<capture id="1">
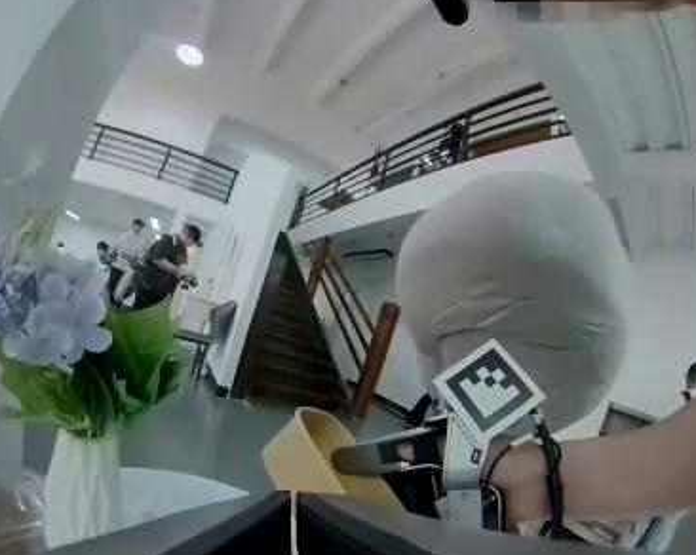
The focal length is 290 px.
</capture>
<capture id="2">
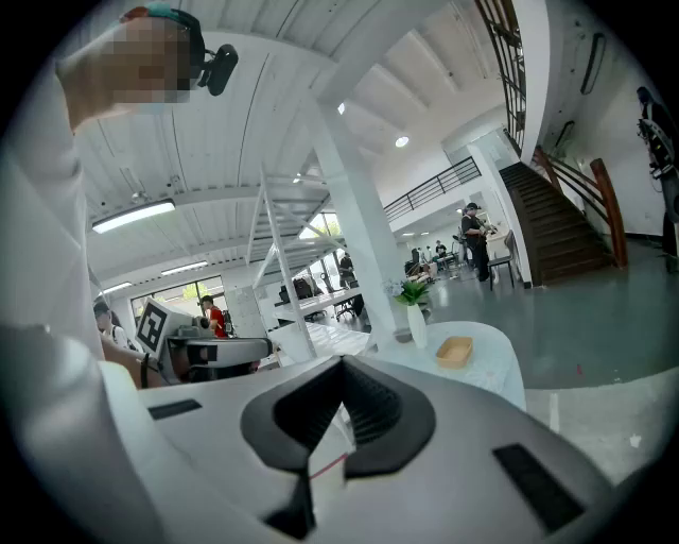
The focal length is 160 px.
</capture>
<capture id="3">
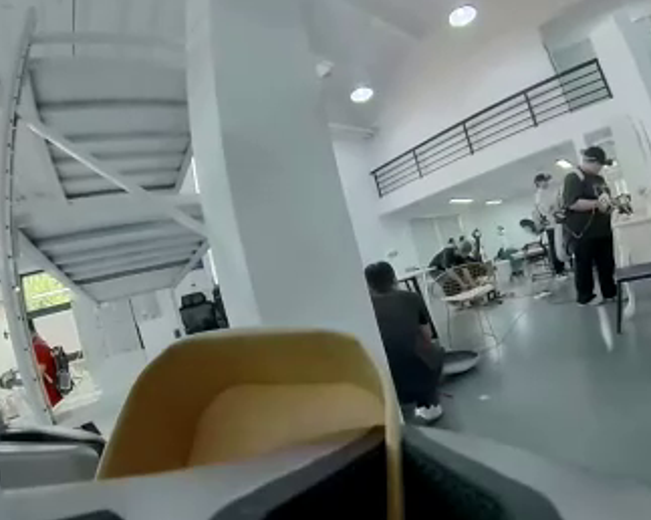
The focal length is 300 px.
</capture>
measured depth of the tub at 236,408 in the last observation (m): 0.15
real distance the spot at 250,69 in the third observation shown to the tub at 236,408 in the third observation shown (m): 0.66
